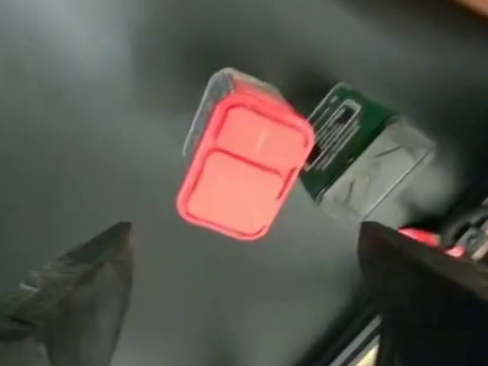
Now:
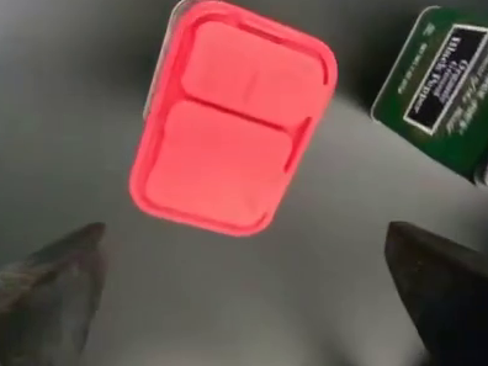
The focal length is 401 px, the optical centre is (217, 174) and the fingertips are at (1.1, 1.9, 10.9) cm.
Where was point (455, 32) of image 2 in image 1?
[344, 104]
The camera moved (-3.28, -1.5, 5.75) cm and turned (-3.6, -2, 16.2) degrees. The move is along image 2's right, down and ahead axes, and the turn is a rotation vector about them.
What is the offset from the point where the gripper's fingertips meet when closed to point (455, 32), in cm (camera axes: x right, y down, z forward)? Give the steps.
Same point in image 1: (344, 104)
Lens distortion: small
Without the rotation = (344, 104) rotated by (3.6, 2, -16.2) degrees = (333, 41)
Shift in x = 333 - 455 = -122 px
Pixels from centre = 333 - 217 = 116 px
Depth = (focal length * move right - pixels from centre * move ahead) / shift = (401 * (-3.28) - 116 * 5.75) / (-122) = (-1315.28 - 667) / (-122) = -1982.28 / (-122) = 16.2 cm
Right of the camera = (x - centre x) * depth / focal length = (455 - 217) * 16.2 / 401 = 9.6 cm
Down from the camera = (y - centre y) * depth / focal length = (32 - 174) * 16.2 / 401 = -5.7 cm
From the fingertips = (right, down, depth) - fingertips = (9.6, -5.7, 16.2) - (1.1, 1.9, 10.9) = (8.5, -7.6, 5.3) cm
Is that point where the fingertips would close? no
